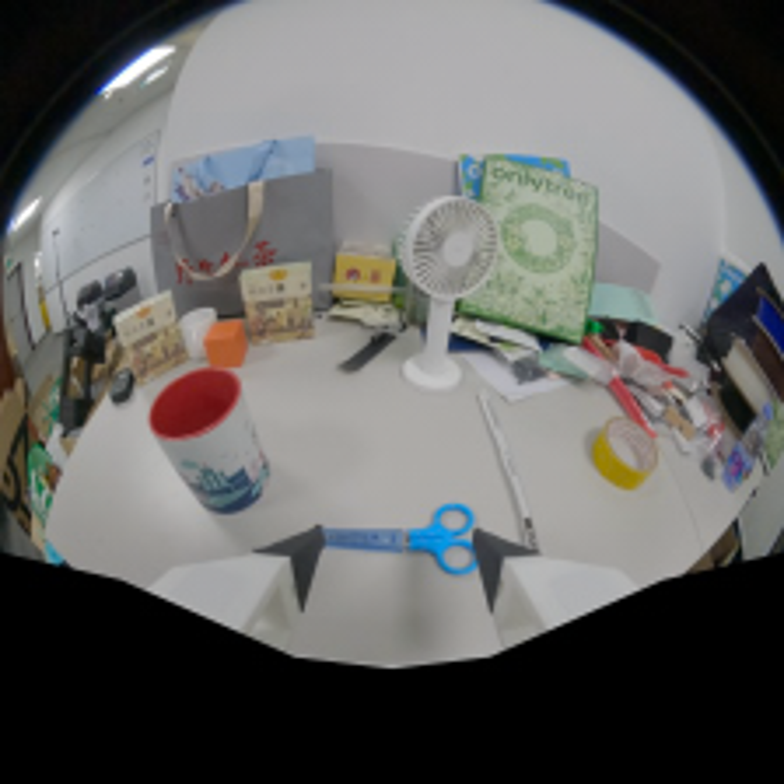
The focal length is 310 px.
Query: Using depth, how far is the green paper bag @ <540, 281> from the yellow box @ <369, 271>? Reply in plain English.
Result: The real-world distance between the green paper bag @ <540, 281> and the yellow box @ <369, 271> is approximately 26.7 cm.
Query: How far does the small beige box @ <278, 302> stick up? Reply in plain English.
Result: In this pose, the height of the small beige box @ <278, 302> is 10.8 cm.
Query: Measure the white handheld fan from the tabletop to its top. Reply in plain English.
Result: The white handheld fan stands 20.5 cm high.
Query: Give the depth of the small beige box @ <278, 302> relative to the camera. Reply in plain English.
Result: The range from the camera to the small beige box @ <278, 302> is 38.3 cm.
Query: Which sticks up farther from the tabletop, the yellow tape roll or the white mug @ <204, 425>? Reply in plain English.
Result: Of the yellow tape roll and the white mug @ <204, 425>, the white mug is taller.
